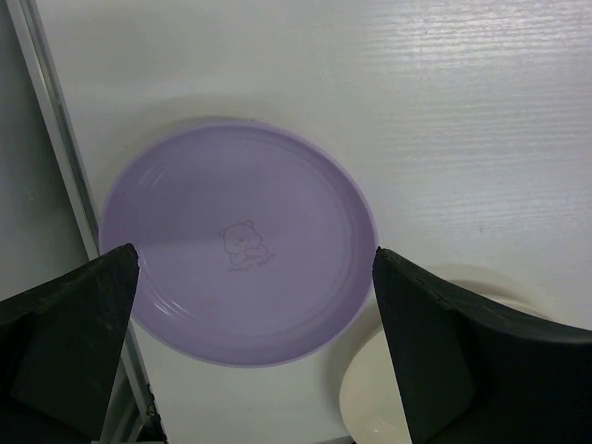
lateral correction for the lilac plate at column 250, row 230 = Left
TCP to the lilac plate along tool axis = 4 inches
